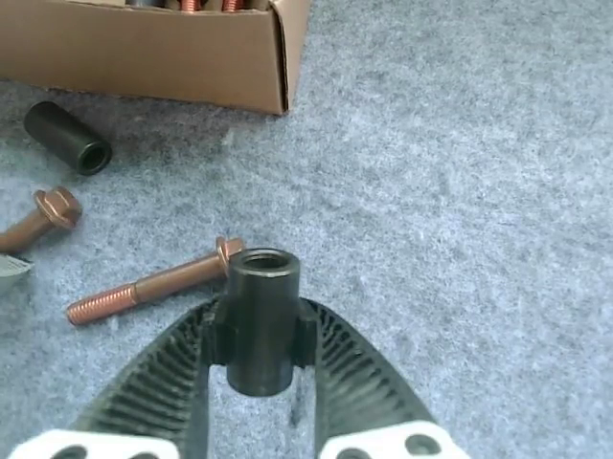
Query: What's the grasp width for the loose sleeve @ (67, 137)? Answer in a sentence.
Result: Edge to edge, the loose sleeve @ (67, 137) spans 1.8 centimeters.
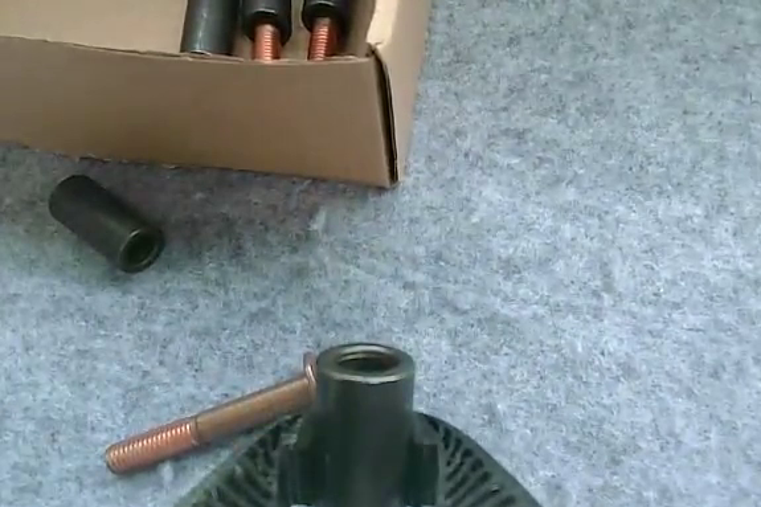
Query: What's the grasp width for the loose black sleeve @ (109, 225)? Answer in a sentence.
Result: Edge to edge, the loose black sleeve @ (109, 225) spans 1.8 centimeters.
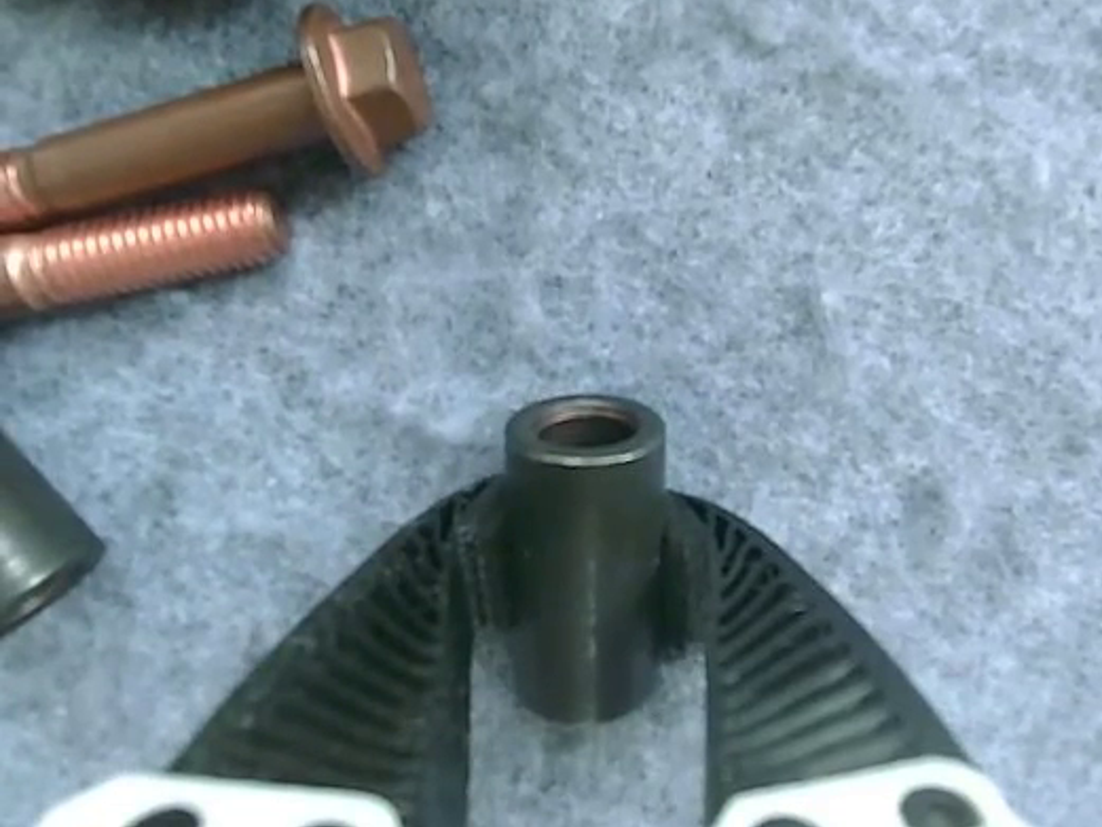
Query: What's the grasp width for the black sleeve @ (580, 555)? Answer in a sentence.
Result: Edge to edge, the black sleeve @ (580, 555) spans 2.1 centimeters.
